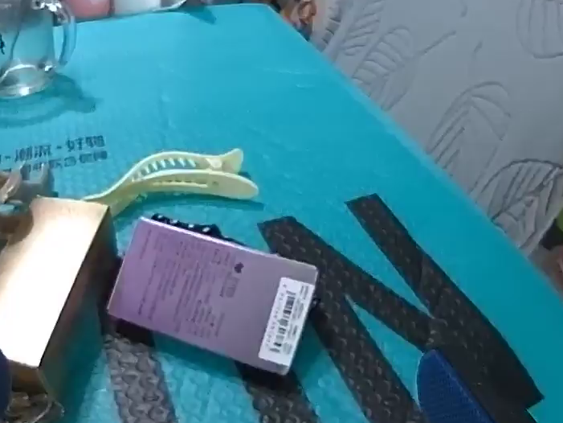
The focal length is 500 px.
Would the lilac box seen at 222,297 be narrow enough to fit between fingers spread 30 millimetres apart?
[a] No
[b] Yes
Answer:
a
With the lilac box seen at 222,297 as reference, select right or left: where is the gold box seen at 30,301 in the image?
[a] left
[b] right
Answer:
a
